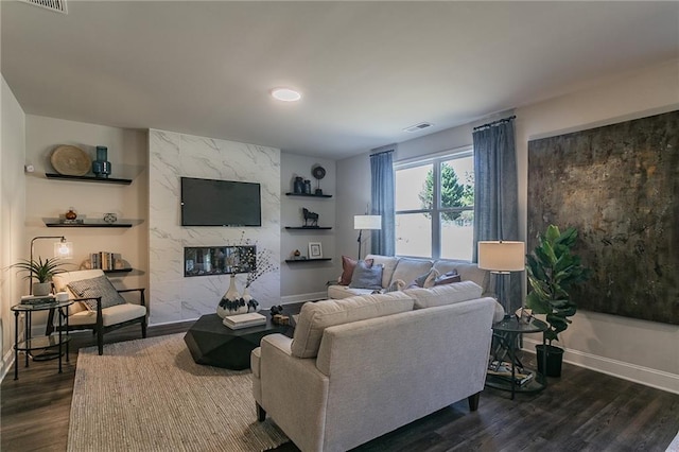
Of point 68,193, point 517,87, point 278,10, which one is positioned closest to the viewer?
point 278,10

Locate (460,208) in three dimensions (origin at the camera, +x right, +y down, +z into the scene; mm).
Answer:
(1692, -244, 4730)

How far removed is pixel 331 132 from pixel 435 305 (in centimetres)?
332

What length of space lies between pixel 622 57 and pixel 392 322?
2.89m

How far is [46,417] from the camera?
96.0 inches

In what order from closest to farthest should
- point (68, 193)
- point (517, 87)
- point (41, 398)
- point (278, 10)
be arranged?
1. point (278, 10)
2. point (41, 398)
3. point (517, 87)
4. point (68, 193)

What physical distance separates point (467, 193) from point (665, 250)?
2155 millimetres

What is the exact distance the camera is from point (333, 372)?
172cm

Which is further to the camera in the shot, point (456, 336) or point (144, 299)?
point (144, 299)

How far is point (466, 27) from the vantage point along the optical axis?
232cm

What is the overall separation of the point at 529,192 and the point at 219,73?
135 inches

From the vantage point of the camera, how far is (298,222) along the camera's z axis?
6570 mm

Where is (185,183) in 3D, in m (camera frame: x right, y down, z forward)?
(-2.31, -0.64, 5.09)

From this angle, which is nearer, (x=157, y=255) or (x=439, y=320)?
(x=439, y=320)

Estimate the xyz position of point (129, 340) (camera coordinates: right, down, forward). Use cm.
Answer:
(-254, 138, 411)

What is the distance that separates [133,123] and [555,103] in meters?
5.17

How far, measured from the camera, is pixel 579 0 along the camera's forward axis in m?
2.06

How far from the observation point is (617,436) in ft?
7.32

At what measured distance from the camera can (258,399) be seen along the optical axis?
232 cm

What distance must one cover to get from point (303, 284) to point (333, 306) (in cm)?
476

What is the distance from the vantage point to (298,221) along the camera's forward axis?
657cm

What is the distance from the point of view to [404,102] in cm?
373

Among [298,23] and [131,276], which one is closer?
[298,23]
